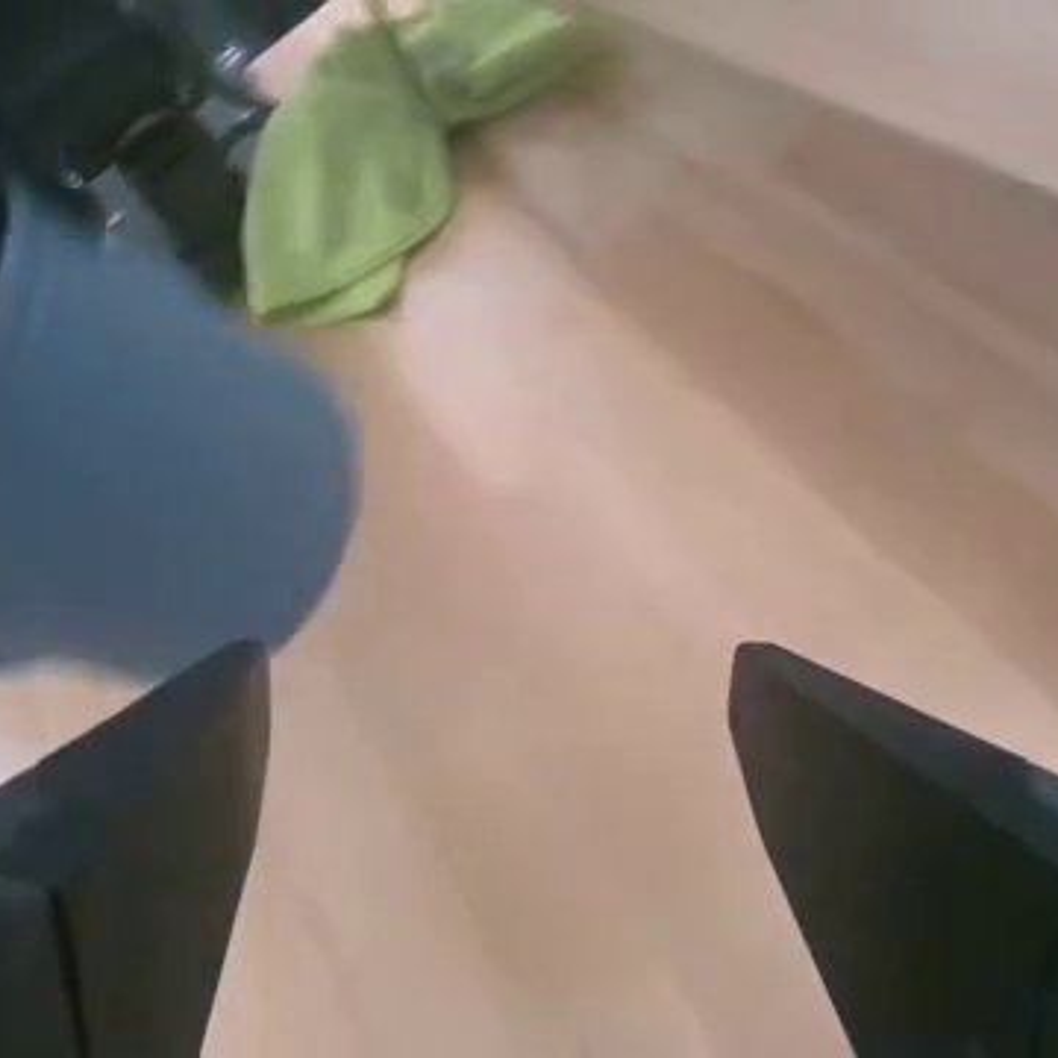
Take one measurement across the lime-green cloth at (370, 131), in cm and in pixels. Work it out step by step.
True span ≈ 9.6 cm
Endpoints: (307, 81), (454, 198)
Span in the image = √((454 − 307)² + (198 − 81)²) = 188 px
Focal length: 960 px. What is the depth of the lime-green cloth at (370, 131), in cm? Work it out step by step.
Depth = focal length × true span / span in the image = 960 × 9.6 / 188 = 49.0 cm
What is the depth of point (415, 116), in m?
0.50
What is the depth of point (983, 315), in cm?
35.2
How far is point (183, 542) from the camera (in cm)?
17.8
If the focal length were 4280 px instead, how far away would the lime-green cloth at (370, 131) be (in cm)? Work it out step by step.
Depth = focal length × true span / span in the image = 4280 × 9.6 / 188 = 218.6 cm
